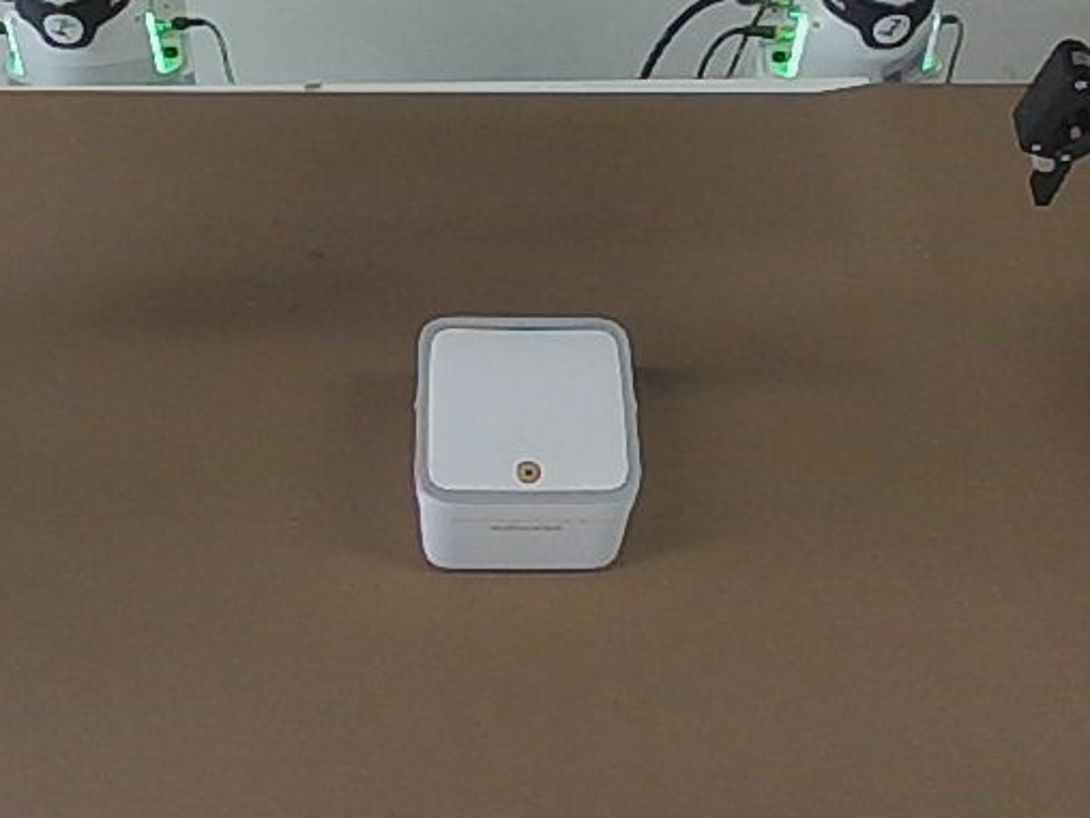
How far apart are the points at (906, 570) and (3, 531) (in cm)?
66.1
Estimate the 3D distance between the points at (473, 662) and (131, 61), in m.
0.76
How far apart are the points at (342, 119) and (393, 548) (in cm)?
44.4
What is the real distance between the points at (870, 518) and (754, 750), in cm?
20.7
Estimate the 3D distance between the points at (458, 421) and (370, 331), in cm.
21.8
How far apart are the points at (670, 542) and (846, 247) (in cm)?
33.5
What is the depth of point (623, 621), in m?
0.93
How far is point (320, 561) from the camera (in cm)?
95.5
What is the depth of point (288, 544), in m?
0.96
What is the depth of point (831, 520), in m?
0.98
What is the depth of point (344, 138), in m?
1.20
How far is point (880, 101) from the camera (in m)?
1.24
